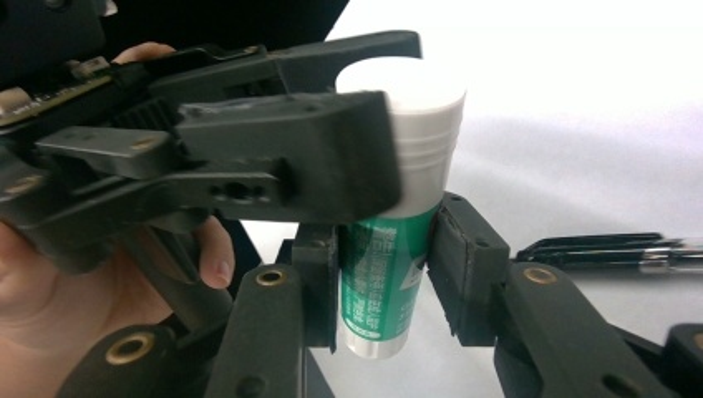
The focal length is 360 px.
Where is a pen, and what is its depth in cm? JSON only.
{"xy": [647, 252], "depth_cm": 12.3}
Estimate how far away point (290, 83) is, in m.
0.10
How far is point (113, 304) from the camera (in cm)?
13.8
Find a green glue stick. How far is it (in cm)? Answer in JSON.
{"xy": [383, 244], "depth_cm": 9.4}
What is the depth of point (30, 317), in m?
0.09
